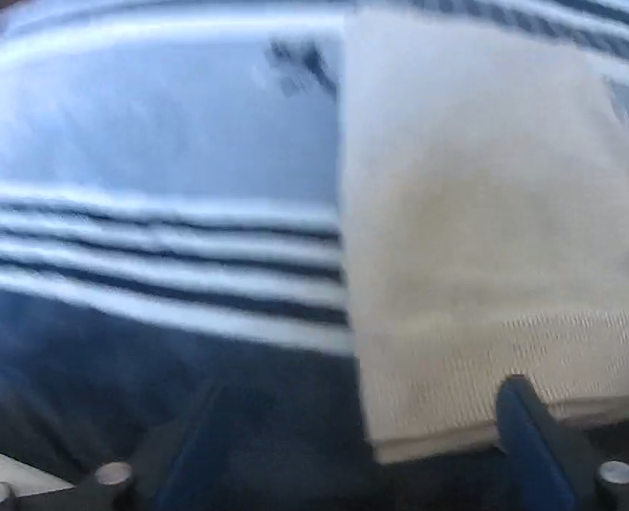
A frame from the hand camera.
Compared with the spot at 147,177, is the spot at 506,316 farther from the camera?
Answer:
no
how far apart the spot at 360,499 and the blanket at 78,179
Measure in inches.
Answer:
11.3 inches
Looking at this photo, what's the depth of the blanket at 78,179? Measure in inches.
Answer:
12.0 inches
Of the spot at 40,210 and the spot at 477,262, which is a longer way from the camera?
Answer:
the spot at 40,210
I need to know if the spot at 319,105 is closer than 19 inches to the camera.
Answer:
yes
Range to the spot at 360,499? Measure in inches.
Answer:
8.0 inches
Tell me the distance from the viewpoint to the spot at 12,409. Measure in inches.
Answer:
7.9 inches
